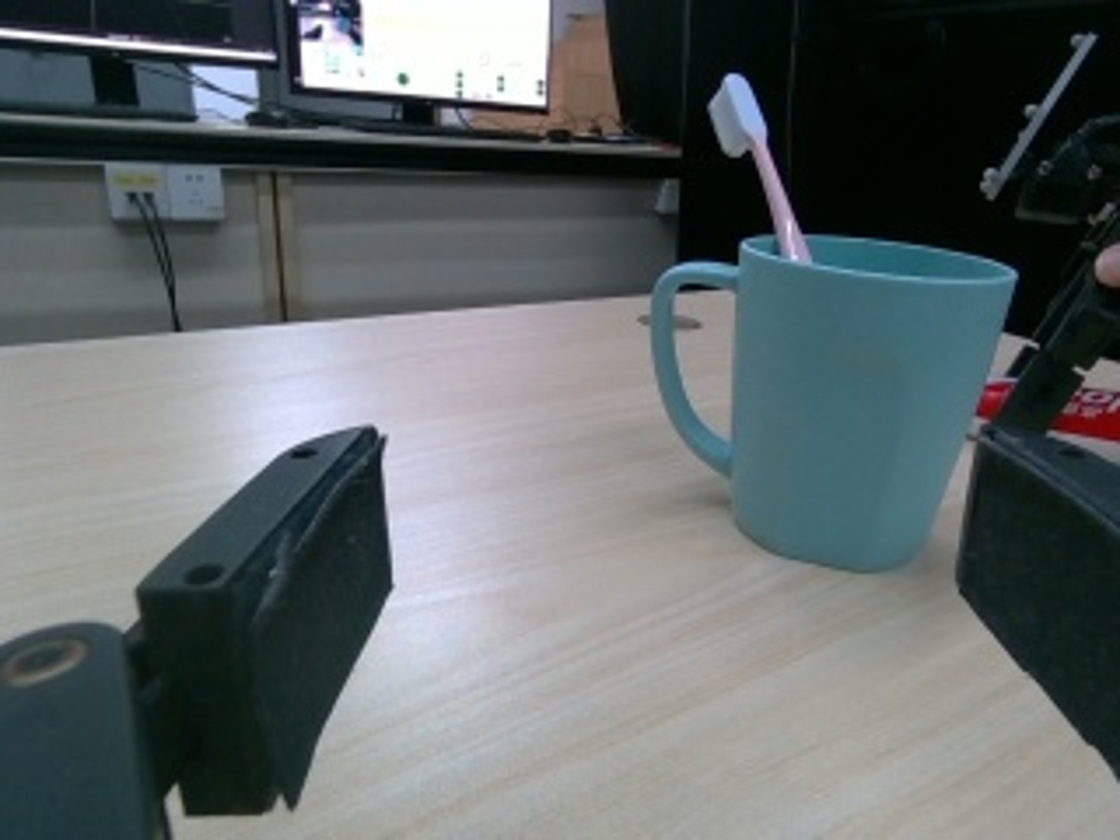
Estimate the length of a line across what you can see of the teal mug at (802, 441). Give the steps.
Actual size ≈ 12.2 cm
Opposite edges: (780, 553), (843, 240)
Apparent size = √((843 − 780)² + (553 − 240)²) = 319 px
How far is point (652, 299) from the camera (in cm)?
27.3
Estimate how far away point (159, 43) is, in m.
1.45
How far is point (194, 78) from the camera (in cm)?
156.1
